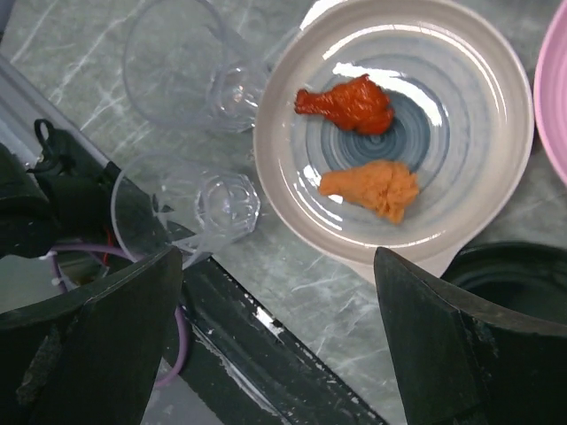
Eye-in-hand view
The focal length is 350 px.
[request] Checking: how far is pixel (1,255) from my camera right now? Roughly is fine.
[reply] Approximately 26 centimeters.
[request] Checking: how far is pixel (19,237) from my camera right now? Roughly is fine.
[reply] Approximately 26 centimeters.
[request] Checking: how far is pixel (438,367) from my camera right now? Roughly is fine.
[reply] Approximately 8 centimeters.
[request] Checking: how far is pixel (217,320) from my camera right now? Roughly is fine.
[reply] Approximately 33 centimeters.
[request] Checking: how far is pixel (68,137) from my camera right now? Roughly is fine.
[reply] Approximately 38 centimeters.
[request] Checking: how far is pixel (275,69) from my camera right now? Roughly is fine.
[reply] Approximately 26 centimeters.
